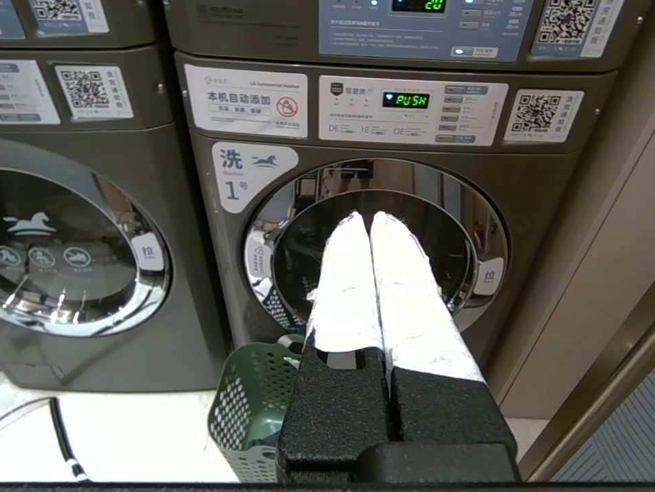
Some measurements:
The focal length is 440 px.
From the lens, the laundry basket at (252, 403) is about 121.1 centimetres away.
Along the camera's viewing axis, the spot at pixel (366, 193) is 78.1 centimetres out.
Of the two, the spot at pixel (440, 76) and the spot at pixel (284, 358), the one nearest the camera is the spot at pixel (440, 76).
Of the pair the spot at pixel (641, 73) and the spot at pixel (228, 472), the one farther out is the spot at pixel (228, 472).
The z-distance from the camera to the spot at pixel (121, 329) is 109.1 centimetres.
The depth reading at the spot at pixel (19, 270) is 97.5 centimetres.
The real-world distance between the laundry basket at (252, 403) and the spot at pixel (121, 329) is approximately 39.3 centimetres.
